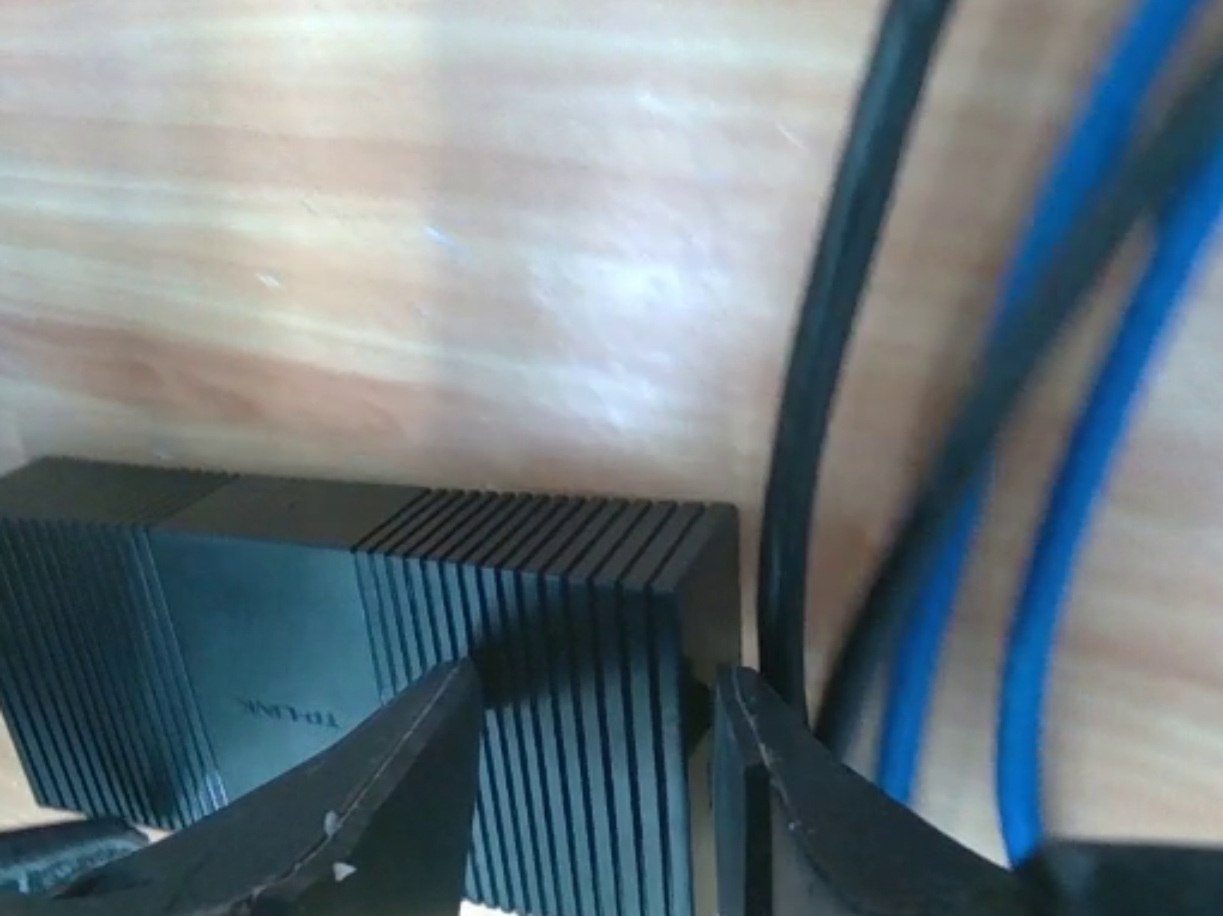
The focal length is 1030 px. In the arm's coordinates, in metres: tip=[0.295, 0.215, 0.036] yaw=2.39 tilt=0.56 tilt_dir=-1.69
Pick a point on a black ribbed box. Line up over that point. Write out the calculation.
Black ribbed box: at (209, 612)
Going straight down, the gripper lands at: (579, 689)
Gap right in the picture ≈ -0.061 m
Gap up in the picture ≈ 0.004 m
Picture right, in the arm's axes = (cos(yaw), sin(yaw)) = (cos(2.39), sin(2.39)) = (-0.731, 0.683)
Picture up, in the arm's axes = (-sin(yaw), cos(yaw)) = (-0.683, -0.731)
Move = gap right × picture right + gap up × picture up = -0.061 × (-0.731, 0.683) + 0.004 × (-0.683, -0.731) = (0.042, -0.045) m
Target = tip + move = (0.295, 0.215) + (0.042, -0.045) = (0.337, 0.170) m
Length of the move = √(0.042² + (-0.045)²) = 0.062 m
Lined up before the move (within 0.02 m)? 0.062 ≥ 0.02, so no
